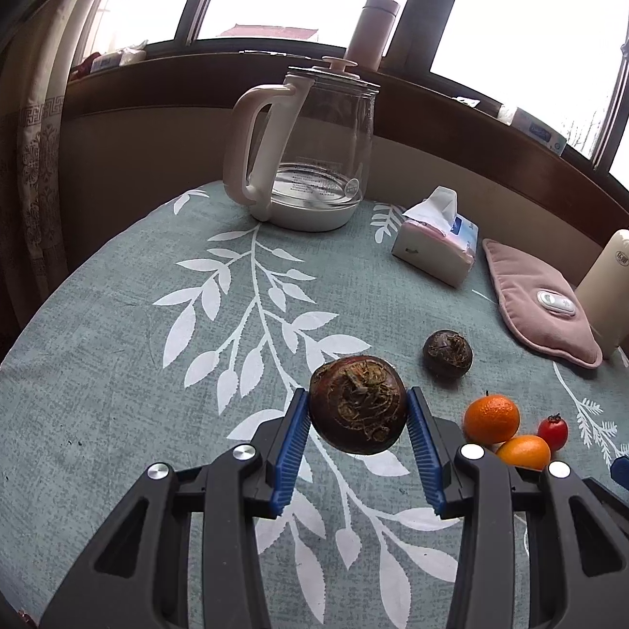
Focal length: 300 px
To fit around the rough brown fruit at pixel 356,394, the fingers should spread 3.8 centimetres.
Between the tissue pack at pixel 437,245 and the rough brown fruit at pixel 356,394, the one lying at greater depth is the tissue pack.
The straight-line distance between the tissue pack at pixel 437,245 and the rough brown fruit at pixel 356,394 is 25.3 centimetres.
